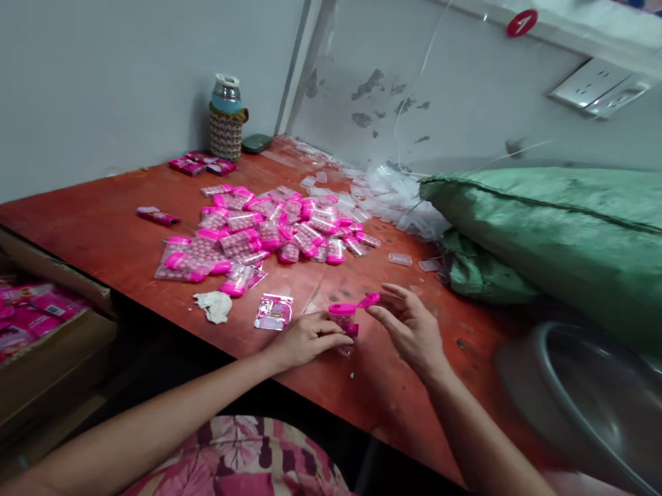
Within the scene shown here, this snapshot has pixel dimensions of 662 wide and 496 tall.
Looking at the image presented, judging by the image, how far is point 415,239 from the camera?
0.679m

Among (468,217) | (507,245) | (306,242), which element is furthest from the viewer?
(468,217)

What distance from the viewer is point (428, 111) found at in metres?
0.692

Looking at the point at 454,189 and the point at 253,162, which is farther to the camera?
the point at 253,162

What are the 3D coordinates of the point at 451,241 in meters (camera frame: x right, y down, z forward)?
(0.320, -0.025, 0.624)

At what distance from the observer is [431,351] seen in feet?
0.843

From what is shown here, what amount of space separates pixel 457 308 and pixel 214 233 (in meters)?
0.572

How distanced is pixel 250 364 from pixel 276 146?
889 mm

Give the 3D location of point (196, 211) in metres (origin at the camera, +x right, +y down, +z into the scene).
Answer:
(-0.292, -0.104, 0.431)

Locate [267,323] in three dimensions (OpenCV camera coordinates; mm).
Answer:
(-102, 159, 331)

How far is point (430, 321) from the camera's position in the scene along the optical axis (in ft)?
0.895

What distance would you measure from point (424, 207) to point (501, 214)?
314 millimetres

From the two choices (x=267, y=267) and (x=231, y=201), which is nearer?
(x=267, y=267)

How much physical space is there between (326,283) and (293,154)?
67.1cm

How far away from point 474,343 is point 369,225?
1.387ft

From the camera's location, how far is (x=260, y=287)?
1.220 ft

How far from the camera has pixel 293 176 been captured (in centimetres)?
67.1

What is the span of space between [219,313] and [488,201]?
62.7cm

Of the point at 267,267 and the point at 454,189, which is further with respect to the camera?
the point at 454,189

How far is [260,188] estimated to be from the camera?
0.561 metres

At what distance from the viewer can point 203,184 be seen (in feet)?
1.638

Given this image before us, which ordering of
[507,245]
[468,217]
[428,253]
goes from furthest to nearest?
[428,253]
[468,217]
[507,245]

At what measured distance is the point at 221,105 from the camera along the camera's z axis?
17.87 inches
